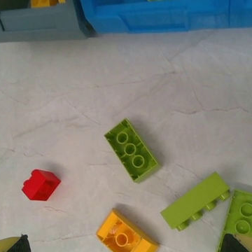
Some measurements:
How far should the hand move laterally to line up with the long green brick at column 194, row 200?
64 millimetres to the right
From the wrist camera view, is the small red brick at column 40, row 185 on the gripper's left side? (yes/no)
Yes
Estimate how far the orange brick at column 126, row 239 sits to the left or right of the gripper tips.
4 millimetres to the right
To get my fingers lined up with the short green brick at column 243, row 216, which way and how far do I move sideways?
110 millimetres to the right
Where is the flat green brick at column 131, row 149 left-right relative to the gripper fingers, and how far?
10 millimetres to the right
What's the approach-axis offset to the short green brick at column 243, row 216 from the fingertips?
About 128 millimetres
